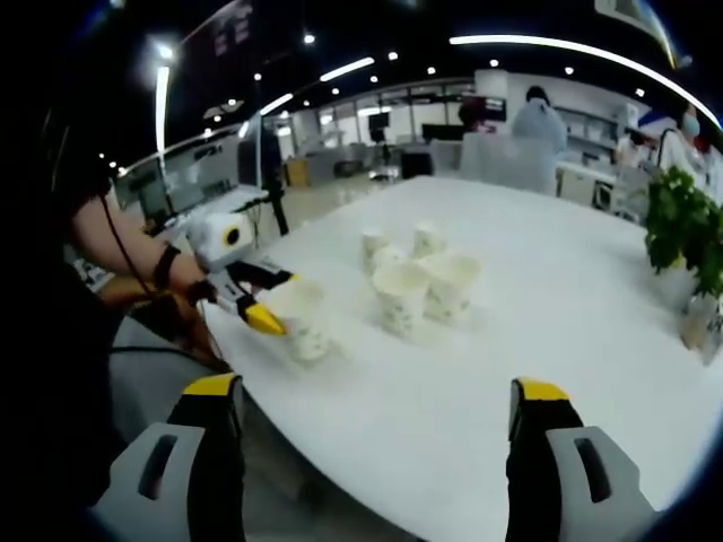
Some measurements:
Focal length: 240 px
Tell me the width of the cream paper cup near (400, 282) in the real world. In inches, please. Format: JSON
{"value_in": 2.2}
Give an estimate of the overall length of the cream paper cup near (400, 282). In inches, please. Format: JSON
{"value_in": 4.0}
